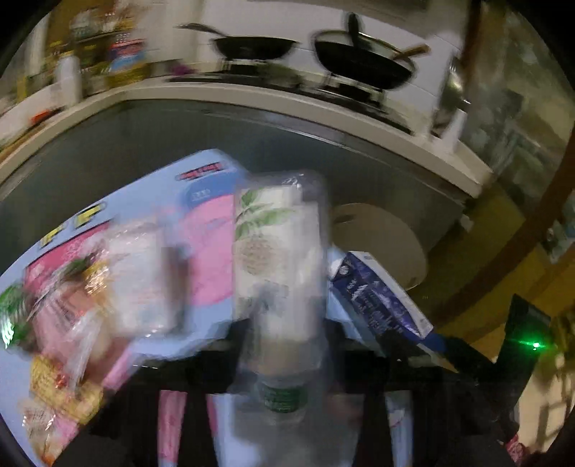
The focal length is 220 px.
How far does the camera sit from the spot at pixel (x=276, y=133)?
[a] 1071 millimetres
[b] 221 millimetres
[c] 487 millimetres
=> [c]
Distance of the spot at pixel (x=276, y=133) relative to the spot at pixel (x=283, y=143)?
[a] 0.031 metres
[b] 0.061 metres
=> [a]
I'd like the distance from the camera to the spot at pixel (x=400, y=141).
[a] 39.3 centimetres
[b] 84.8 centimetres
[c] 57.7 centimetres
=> [a]
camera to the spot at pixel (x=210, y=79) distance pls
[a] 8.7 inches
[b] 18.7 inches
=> [b]
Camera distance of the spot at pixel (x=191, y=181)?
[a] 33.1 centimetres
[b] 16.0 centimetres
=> [a]
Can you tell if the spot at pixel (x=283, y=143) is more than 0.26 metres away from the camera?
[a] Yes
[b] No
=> [a]
